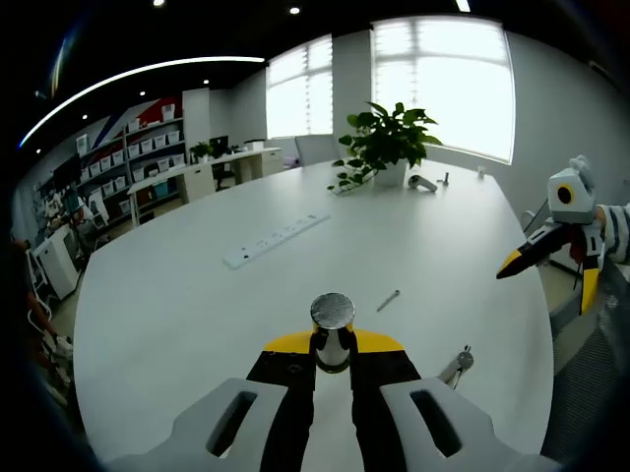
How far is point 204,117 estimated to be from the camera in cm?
359.9

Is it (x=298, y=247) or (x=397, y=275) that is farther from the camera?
(x=298, y=247)

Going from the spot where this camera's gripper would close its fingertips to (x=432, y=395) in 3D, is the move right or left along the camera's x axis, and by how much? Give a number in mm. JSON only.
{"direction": "right", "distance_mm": 30}

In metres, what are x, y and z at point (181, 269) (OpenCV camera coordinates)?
(-0.308, 0.061, 0.355)

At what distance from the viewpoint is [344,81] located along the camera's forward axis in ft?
7.332

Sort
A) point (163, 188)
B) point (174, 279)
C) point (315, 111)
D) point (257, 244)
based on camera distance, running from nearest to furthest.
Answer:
1. point (174, 279)
2. point (257, 244)
3. point (315, 111)
4. point (163, 188)

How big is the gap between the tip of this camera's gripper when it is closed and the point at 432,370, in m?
0.164

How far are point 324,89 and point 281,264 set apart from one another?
3.229m

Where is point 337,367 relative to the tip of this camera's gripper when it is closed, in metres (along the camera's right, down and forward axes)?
(0.001, 0.024, 0.003)

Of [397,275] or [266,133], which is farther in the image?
[266,133]

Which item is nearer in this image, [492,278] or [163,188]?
[492,278]

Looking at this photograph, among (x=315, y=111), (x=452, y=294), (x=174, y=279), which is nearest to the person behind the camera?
(x=452, y=294)

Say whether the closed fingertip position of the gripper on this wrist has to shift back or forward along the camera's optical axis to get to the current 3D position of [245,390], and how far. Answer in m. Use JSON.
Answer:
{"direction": "back", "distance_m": 0.064}

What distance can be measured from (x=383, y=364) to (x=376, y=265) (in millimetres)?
303

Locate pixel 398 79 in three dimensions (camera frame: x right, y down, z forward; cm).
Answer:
(82.7, -195.0, 186.4)

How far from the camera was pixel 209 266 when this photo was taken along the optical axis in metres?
0.367

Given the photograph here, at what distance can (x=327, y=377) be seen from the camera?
19.4 centimetres

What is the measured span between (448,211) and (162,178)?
2900mm

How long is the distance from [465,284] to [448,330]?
11.6 cm

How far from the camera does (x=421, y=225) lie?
1.659 ft

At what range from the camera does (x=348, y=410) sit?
158mm

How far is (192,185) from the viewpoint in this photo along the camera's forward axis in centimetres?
212.6

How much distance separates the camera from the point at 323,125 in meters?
2.892

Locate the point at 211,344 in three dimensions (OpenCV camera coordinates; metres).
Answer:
(-0.157, 0.137, 0.220)

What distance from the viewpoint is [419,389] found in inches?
2.04

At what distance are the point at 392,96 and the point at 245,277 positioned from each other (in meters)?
2.644

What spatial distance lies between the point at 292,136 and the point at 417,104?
2228 millimetres
